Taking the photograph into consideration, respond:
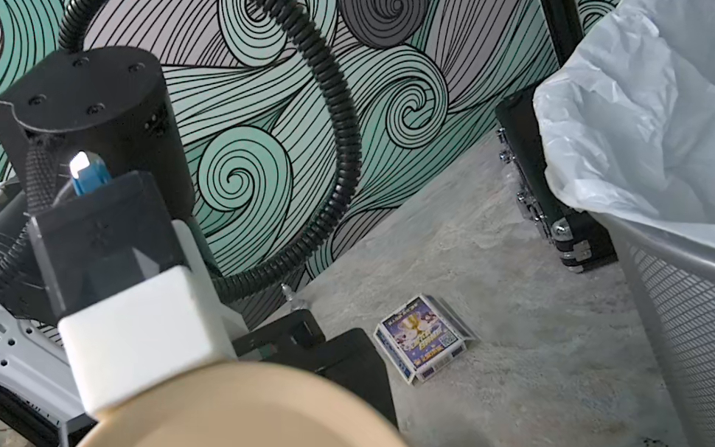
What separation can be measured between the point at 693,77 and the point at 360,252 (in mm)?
513

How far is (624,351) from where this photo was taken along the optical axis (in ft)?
1.613

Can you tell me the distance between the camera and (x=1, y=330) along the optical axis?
0.380 m

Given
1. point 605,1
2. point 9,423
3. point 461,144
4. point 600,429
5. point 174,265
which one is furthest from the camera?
point 461,144

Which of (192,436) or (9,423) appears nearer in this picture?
(192,436)

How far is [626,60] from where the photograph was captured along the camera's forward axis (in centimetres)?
30.5

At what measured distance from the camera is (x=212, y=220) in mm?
752

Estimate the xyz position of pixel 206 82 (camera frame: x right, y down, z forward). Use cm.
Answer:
(-21.5, -18.5, 69.3)

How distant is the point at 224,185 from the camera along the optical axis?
2.446 ft

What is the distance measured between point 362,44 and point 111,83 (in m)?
0.644

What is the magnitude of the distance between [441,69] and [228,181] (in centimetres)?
37.3

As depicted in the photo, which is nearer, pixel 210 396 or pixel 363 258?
pixel 210 396

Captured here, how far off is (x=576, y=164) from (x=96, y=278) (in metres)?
0.203

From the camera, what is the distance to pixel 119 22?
0.619m

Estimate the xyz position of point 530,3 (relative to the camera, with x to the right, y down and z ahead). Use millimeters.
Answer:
(253, -314, 899)

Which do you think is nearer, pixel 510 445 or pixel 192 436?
pixel 192 436

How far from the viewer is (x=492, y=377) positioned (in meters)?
0.524

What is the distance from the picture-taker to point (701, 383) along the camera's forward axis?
0.850 ft

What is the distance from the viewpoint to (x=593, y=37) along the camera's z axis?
31.6 cm

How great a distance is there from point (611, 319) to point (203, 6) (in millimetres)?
580

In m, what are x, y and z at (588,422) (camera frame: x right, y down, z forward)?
(0.187, 0.158, 0.455)

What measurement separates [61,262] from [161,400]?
3.8cm

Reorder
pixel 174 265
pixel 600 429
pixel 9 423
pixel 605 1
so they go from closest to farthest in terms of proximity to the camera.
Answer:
1. pixel 174 265
2. pixel 600 429
3. pixel 9 423
4. pixel 605 1
